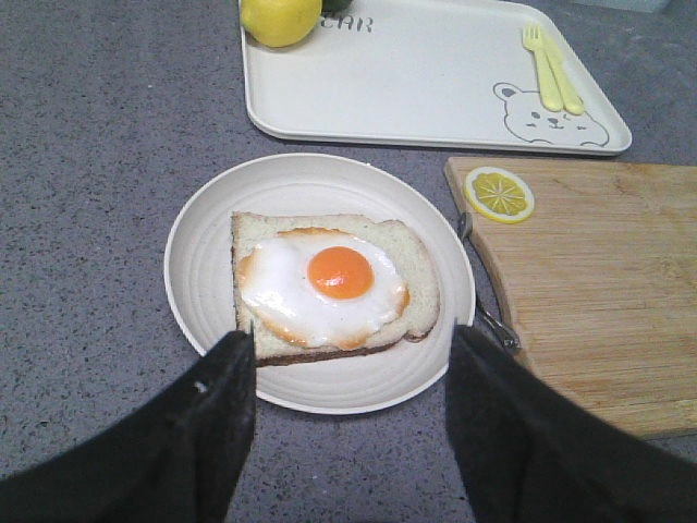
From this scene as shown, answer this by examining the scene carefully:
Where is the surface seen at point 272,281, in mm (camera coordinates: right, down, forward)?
(-46, 27, 323)

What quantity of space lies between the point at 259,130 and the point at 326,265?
16.2cm

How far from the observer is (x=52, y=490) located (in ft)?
0.210

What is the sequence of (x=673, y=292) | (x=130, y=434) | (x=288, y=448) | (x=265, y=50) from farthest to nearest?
(x=265, y=50) > (x=673, y=292) > (x=288, y=448) > (x=130, y=434)

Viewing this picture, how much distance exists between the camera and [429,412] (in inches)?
12.63

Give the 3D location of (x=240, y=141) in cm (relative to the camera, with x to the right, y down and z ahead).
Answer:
(-8.8, -7.7, 43.1)

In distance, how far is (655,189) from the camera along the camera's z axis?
48.2 cm

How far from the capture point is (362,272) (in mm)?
339

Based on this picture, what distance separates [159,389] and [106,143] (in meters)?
0.200

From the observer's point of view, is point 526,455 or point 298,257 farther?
point 298,257

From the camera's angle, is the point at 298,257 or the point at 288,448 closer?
the point at 288,448

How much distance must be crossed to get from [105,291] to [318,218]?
14.2cm

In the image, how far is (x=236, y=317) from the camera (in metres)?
0.315

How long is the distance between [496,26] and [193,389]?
64.8cm

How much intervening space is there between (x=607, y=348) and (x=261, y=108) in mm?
324

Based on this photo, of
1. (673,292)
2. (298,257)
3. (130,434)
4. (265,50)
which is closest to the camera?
(130,434)

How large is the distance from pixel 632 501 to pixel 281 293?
10.57 inches

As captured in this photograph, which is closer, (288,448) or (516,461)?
(516,461)

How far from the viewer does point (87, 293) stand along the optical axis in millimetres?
321

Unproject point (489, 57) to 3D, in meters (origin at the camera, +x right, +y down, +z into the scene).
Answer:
(0.155, -0.199, 0.593)

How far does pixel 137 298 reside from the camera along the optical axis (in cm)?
32.6

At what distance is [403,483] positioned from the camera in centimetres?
29.2

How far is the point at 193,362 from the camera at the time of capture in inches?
12.12
